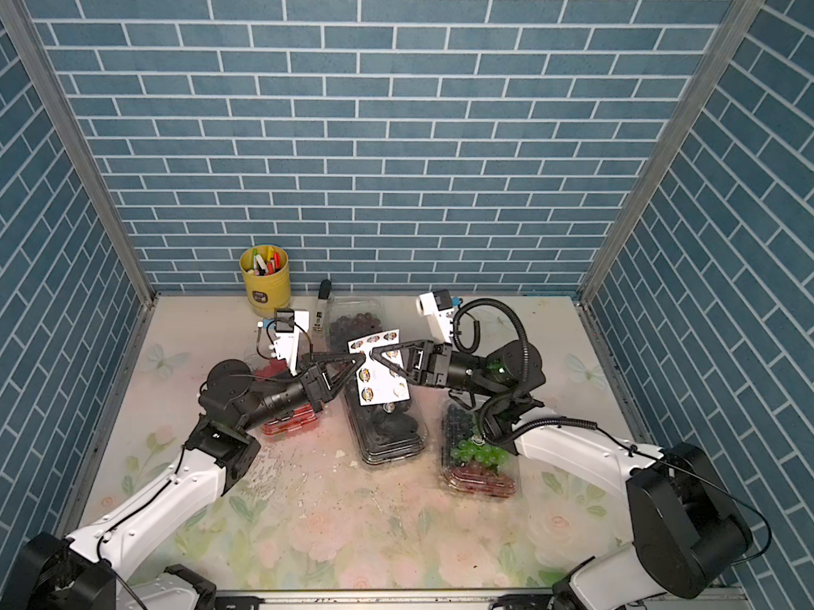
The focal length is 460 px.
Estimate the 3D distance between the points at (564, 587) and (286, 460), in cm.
52.8
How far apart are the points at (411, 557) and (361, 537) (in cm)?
9.4
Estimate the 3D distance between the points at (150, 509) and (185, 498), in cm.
4.4
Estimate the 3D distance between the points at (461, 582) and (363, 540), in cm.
18.1
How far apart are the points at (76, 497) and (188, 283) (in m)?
0.581
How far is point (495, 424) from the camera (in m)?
0.659
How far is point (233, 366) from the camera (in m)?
0.583
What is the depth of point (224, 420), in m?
0.577
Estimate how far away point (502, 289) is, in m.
1.277
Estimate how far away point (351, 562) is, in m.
0.816
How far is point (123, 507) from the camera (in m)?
0.485
